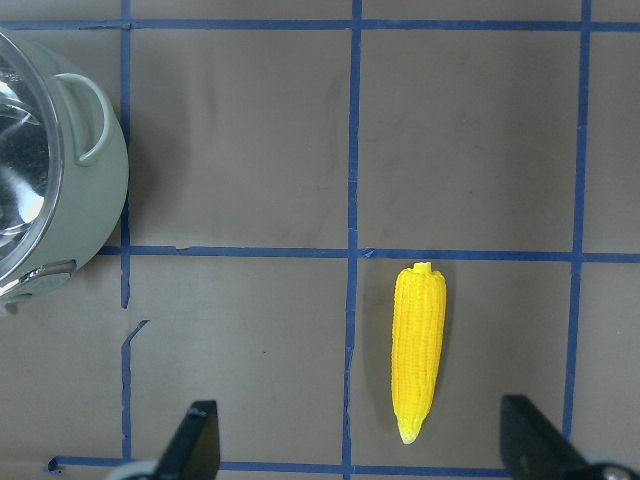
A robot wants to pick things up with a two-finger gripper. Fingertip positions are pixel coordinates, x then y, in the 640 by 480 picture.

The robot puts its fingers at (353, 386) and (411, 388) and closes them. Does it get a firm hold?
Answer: No

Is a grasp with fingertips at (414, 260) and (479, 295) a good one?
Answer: No

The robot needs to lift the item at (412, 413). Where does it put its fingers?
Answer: [[380, 349], [447, 353]]

